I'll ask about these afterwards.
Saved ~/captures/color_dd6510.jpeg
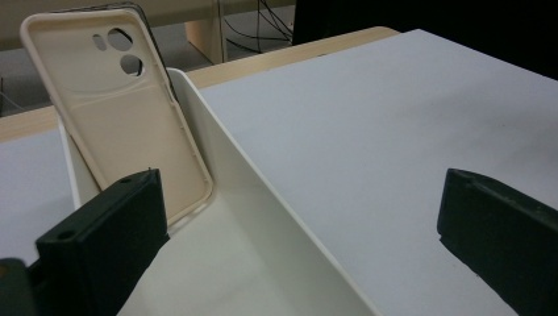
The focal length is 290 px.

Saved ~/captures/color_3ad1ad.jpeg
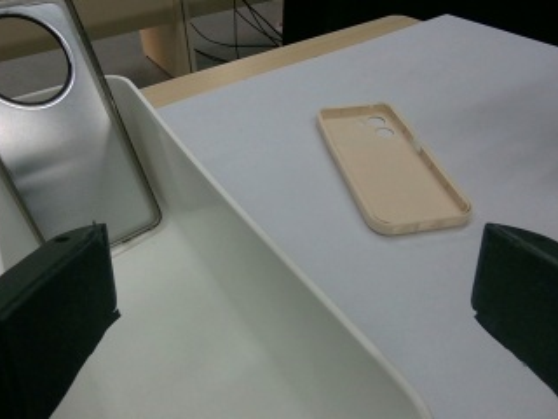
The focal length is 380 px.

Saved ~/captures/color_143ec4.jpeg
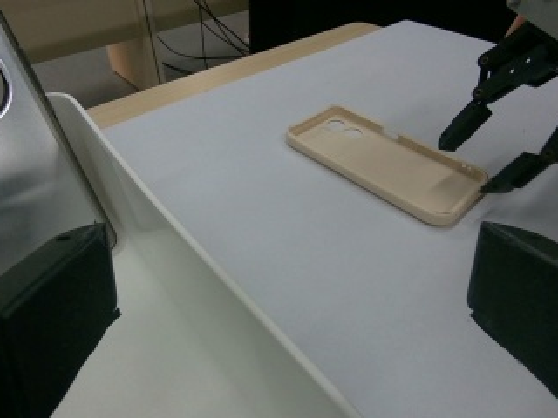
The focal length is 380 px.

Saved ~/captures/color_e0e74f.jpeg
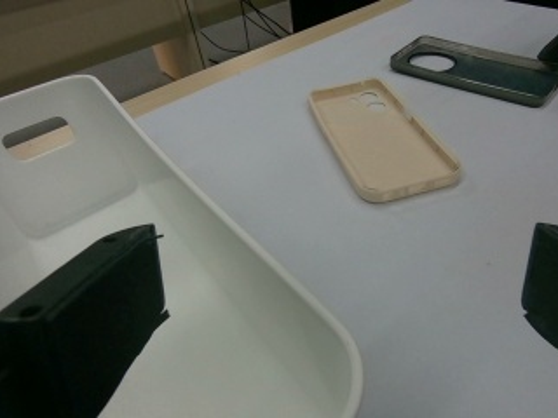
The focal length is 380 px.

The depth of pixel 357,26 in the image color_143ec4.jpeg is 26.6 inches.
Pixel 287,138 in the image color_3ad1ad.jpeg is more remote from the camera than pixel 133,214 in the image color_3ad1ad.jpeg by 4.1 inches.
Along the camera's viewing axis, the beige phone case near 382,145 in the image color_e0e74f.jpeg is 12.5 inches out.
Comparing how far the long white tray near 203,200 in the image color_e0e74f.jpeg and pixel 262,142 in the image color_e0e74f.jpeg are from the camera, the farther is pixel 262,142 in the image color_e0e74f.jpeg.
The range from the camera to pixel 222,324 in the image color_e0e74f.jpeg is 8.5 inches.
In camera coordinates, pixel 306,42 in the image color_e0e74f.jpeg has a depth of 22.2 inches.
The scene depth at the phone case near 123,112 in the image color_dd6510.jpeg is 8.8 inches.
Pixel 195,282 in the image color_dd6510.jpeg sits 8.3 inches from the camera.
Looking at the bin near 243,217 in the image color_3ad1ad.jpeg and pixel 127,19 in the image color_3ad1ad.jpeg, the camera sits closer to the bin near 243,217 in the image color_3ad1ad.jpeg.
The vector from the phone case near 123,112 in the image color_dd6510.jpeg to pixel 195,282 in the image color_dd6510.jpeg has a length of 5.6 inches.
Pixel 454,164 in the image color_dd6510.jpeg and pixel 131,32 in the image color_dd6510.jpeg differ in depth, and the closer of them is pixel 131,32 in the image color_dd6510.jpeg.
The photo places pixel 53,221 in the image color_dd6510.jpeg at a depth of 9.6 inches.
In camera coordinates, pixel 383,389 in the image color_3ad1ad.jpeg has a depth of 4.8 inches.
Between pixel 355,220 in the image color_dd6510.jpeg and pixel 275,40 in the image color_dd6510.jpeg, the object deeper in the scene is pixel 275,40 in the image color_dd6510.jpeg.
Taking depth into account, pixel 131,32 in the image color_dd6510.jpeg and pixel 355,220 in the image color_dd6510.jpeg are 9.7 inches apart.
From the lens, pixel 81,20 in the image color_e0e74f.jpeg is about 56.5 inches away.
